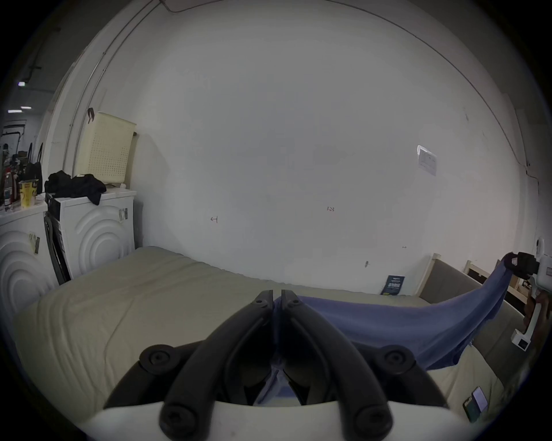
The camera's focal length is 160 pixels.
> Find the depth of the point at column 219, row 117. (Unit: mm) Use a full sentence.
The depth at the point at column 219, row 117 is 813 millimeters.
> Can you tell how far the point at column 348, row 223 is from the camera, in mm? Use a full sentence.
From where the picture was taken, the point at column 348, row 223 is about 878 millimeters away.
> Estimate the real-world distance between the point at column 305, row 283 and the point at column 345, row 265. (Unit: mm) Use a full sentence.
Going straight from the point at column 305, row 283 to the point at column 345, row 265 covers 273 millimeters.
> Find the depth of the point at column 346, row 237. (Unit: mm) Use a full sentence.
The depth at the point at column 346, row 237 is 892 millimeters.
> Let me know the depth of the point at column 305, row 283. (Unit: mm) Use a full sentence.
The point at column 305, row 283 is at a depth of 954 millimeters.
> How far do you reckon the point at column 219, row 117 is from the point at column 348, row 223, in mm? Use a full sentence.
The 3D distance between the point at column 219, row 117 and the point at column 348, row 223 comes to 984 millimeters.
